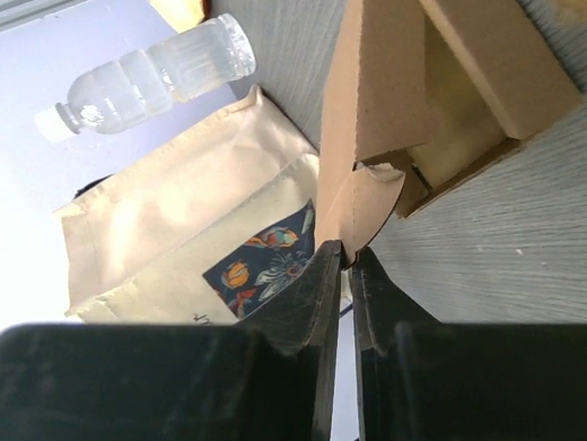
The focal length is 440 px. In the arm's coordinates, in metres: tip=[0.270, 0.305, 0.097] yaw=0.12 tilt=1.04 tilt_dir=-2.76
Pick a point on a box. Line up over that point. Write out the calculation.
Box: at (444, 79)
Spot straight below the gripper: (525, 151)
Error right in the picture ≈ -0.035 m
Error up in the picture ≈ 0.015 m
Picture right, in the arm's axes = (cos(yaw), sin(yaw)) = (cos(0.12), sin(0.12)) = (0.993, 0.120)
Picture up, in the arm's axes = (-sin(yaw), cos(yaw)) = (-0.120, 0.993)
Move = error right · picture right + error up · picture up = -0.035 · (0.993, 0.120) + 0.015 · (-0.120, 0.993) = (-0.037, 0.011) m
New position = tip + move = (0.270, 0.305) + (-0.037, 0.011) = (0.233, 0.316) m
Distance to move = √((-0.037)² + 0.011²) = 0.039 m
Lined up before the move (within 0.02 m)? 0.039 ≥ 0.02, so no
